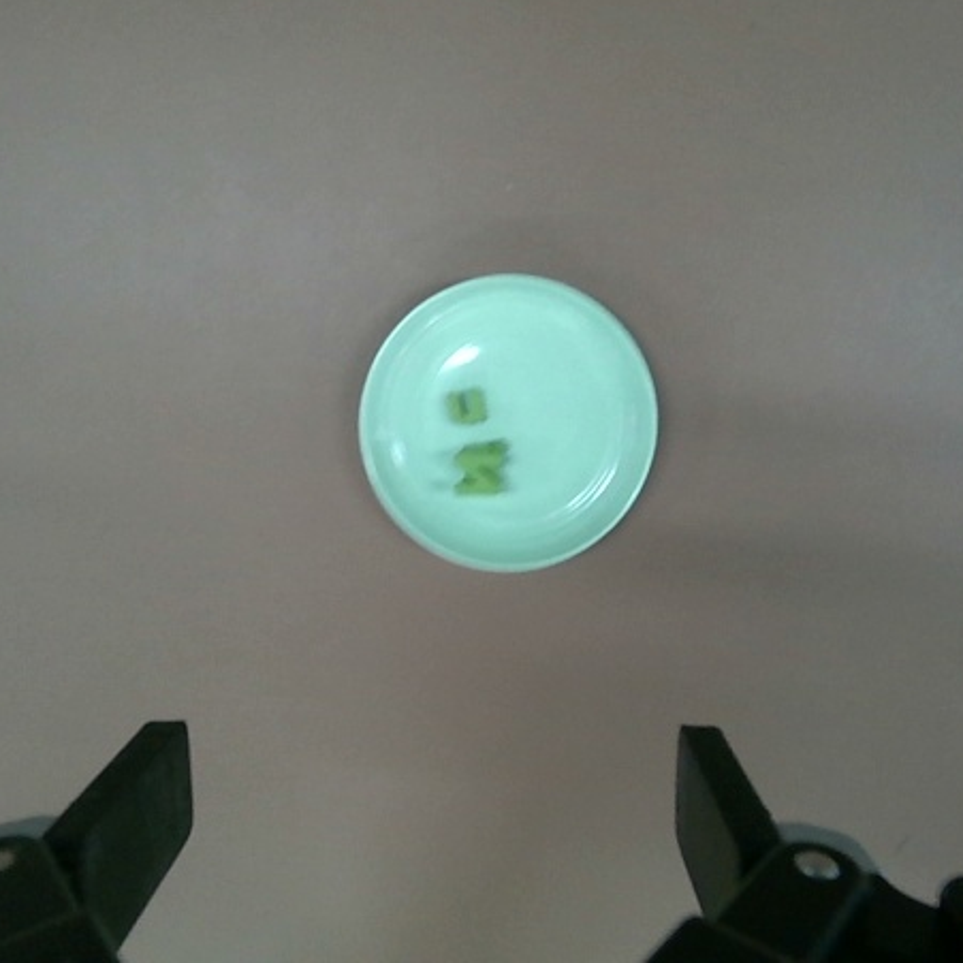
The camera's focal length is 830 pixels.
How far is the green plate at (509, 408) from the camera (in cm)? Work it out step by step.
Actual span ≈ 20.1 cm
Edge pixels: (359, 423), (656, 423)
Span in pixels = 656 - 359 = 297 px
Depth = focal length × actual span / span in pixels = 830 × 20.1 / 297 = 56.2 cm
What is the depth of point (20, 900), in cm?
9.7
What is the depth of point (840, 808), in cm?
62.6
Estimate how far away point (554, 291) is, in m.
0.546
